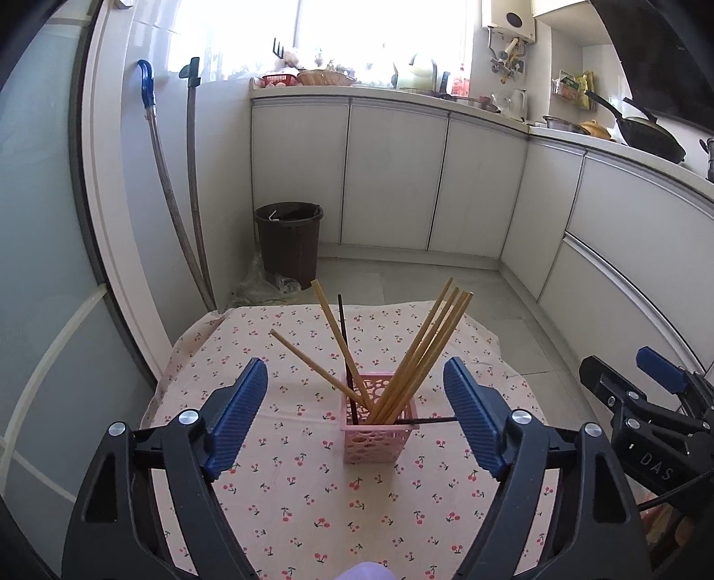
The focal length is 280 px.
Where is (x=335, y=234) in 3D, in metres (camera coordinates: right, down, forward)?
(-0.095, -0.253, 1.209)

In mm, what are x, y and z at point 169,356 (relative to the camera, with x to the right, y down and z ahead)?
(-339, 117, 404)

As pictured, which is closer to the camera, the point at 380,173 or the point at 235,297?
the point at 235,297

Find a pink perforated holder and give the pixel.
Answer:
(378,424)

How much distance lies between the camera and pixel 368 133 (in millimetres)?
960

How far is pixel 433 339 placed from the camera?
0.874ft

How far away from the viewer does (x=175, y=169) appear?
511 millimetres

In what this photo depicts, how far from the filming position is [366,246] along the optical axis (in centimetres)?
124.9

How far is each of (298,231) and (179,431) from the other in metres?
0.892

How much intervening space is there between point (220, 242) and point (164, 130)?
0.466m

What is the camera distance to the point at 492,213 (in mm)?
1139

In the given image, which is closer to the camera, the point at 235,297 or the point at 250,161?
the point at 235,297

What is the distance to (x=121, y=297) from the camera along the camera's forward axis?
0.900ft

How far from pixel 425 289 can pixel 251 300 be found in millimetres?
701

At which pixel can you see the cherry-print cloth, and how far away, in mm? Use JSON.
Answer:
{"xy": [313, 500], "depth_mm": 247}

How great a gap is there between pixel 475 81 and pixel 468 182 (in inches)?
33.16

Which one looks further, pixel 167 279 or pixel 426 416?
pixel 167 279

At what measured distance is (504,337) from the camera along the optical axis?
35.86 inches

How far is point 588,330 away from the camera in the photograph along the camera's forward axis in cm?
65.3

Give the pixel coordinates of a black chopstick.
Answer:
[343, 325]

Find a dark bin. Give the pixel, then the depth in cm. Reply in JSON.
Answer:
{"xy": [289, 241], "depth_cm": 91.5}
